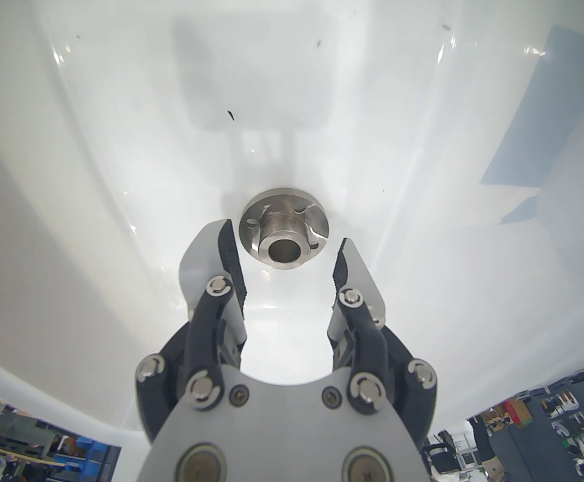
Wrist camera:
How far does the camera sit from the tray?
Its depth is about 106mm.
How wide is the flanged metal hub, so I know how far to open the claw?
Approximately 54mm.
Find the distance between the flanged metal hub and the camera.
The flanged metal hub sits about 123mm away.
